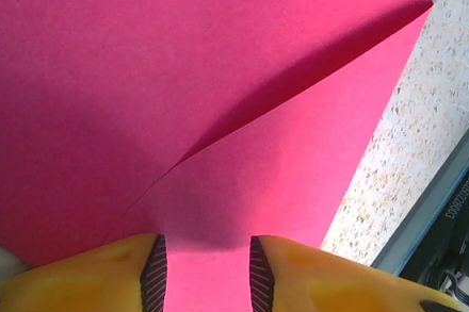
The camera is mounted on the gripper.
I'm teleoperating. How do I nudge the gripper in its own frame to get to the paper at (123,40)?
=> 1.6cm to the left, 4.8cm up, 0.7cm forward.
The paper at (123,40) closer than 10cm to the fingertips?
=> Yes.
